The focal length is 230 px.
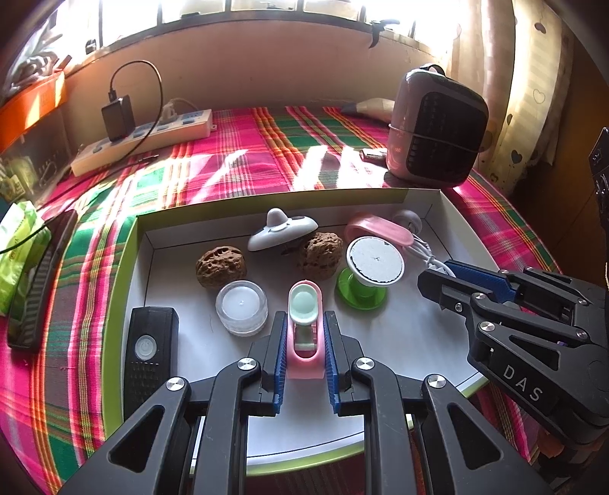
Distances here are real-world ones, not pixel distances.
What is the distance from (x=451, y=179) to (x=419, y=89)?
114 millimetres

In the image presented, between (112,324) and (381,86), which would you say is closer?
(112,324)

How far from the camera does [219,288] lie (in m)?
0.126

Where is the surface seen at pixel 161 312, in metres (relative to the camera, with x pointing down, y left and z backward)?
(0.027, 0.073, -0.103)

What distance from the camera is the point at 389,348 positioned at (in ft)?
0.410

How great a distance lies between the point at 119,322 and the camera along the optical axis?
0.298ft

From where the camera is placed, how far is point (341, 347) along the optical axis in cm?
8.9

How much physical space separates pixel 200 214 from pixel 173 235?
0.028 m

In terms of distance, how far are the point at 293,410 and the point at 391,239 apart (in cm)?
11.7

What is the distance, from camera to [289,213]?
15.9 cm

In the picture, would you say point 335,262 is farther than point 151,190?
No

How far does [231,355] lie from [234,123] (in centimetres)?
34.8

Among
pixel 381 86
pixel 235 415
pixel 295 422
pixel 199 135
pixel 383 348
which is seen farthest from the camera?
pixel 381 86

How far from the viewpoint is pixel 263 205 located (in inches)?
5.87

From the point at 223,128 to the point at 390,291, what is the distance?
1.081 ft

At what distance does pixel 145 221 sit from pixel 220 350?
0.098 meters

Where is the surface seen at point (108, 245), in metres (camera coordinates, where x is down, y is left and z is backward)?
(-0.012, 0.170, -0.151)

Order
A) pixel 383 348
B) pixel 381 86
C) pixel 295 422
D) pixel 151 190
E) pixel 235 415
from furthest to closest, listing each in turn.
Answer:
pixel 381 86 → pixel 151 190 → pixel 383 348 → pixel 295 422 → pixel 235 415

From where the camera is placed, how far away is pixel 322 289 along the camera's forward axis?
14.6cm

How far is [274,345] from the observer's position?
0.299ft

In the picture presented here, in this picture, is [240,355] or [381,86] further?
[381,86]

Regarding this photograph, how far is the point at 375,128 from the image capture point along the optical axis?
1.171 feet

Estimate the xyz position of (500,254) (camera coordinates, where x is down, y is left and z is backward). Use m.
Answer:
(-0.005, -0.213, -0.189)
